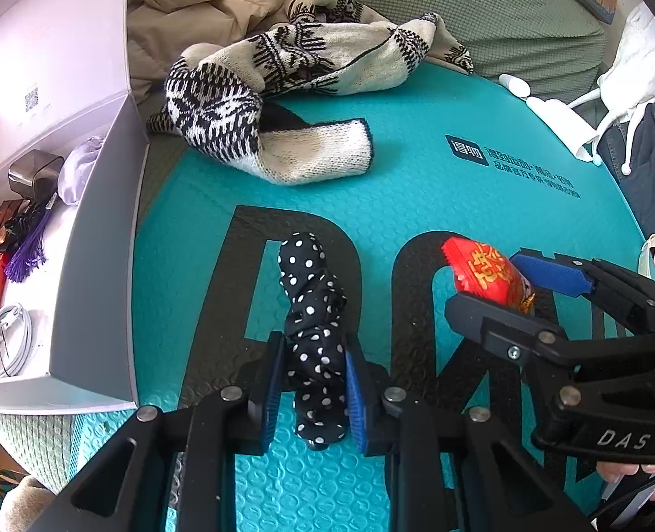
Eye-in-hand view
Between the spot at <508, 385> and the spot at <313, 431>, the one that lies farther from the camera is the spot at <508, 385>.
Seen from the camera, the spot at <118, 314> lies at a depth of 108 millimetres.
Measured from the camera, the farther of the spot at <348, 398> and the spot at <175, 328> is the spot at <175, 328>.
